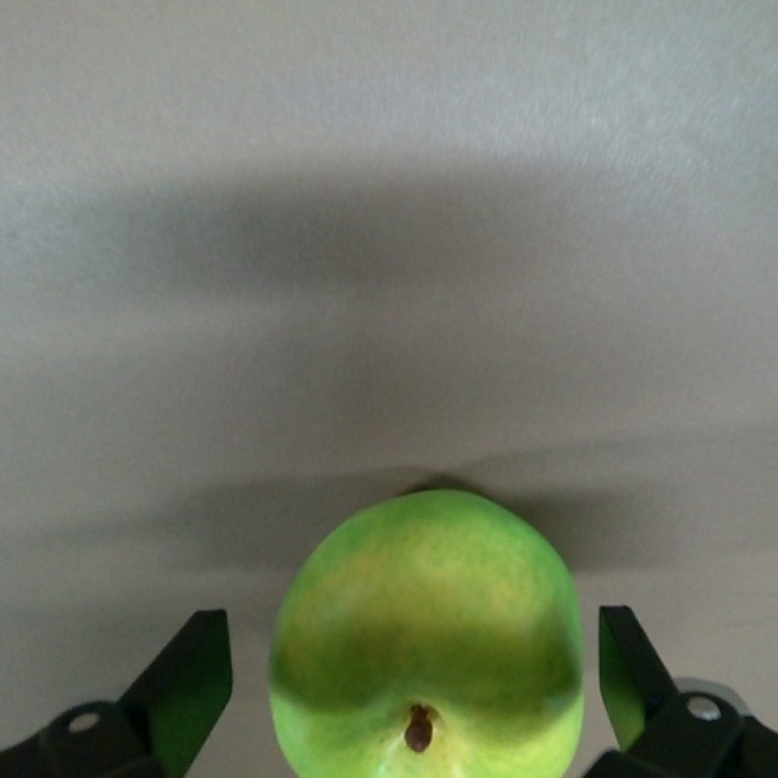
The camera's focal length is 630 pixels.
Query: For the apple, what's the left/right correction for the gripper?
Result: 0.4 cm right.
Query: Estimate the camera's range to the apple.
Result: About 13.3 cm.
